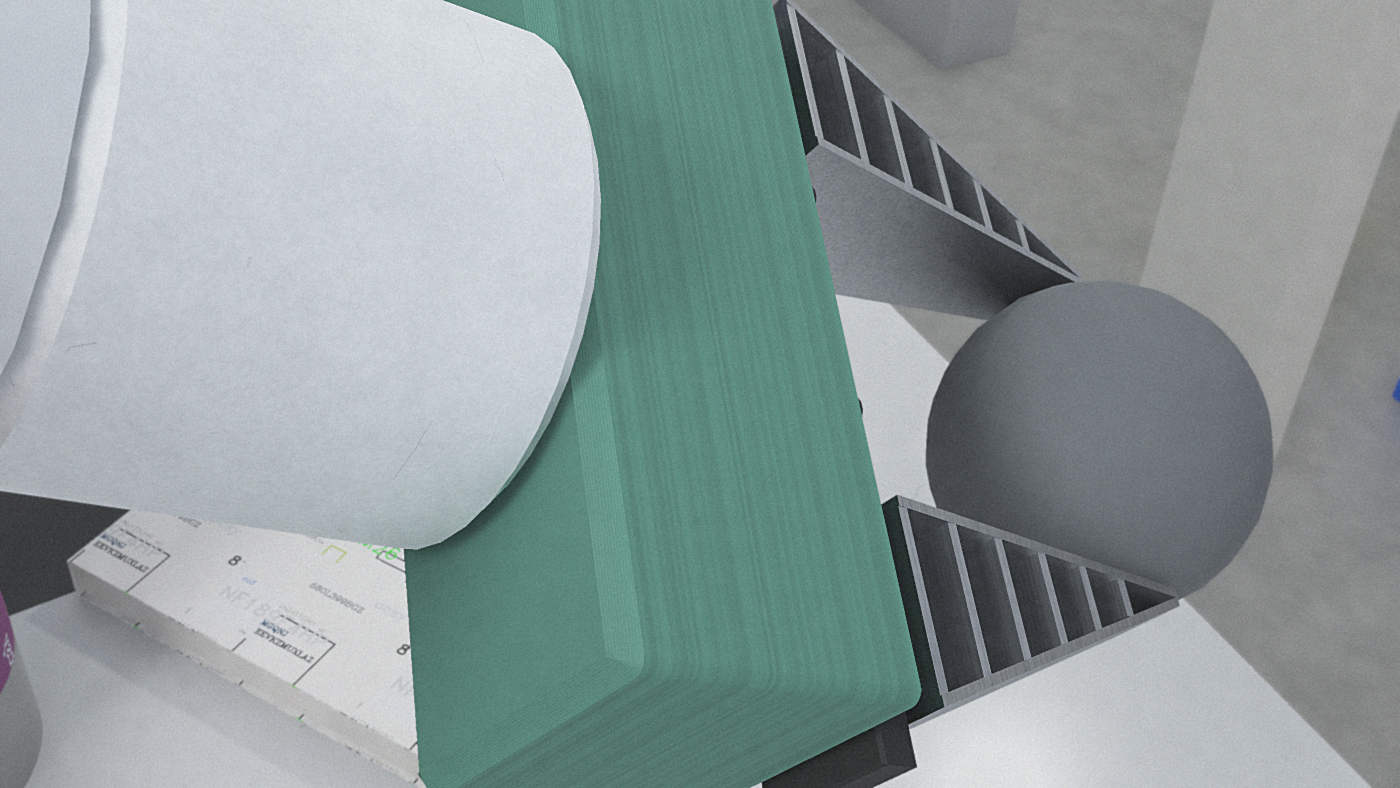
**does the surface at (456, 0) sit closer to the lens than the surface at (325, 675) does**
Yes

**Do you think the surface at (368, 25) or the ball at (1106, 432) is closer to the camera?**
The surface at (368, 25)

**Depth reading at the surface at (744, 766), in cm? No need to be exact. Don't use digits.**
Twenty-one centimetres

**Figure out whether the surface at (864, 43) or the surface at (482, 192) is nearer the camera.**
The surface at (482, 192)

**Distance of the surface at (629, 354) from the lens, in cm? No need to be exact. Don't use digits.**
Nineteen centimetres

